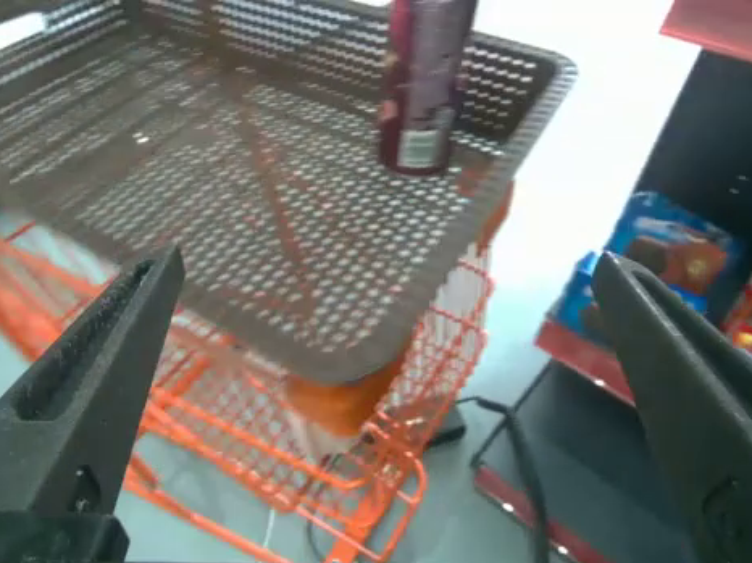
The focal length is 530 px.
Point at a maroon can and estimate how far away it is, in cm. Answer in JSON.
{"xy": [430, 23], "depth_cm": 33.1}
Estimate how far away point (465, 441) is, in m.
1.119
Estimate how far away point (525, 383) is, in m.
1.144
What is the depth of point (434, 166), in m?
0.423
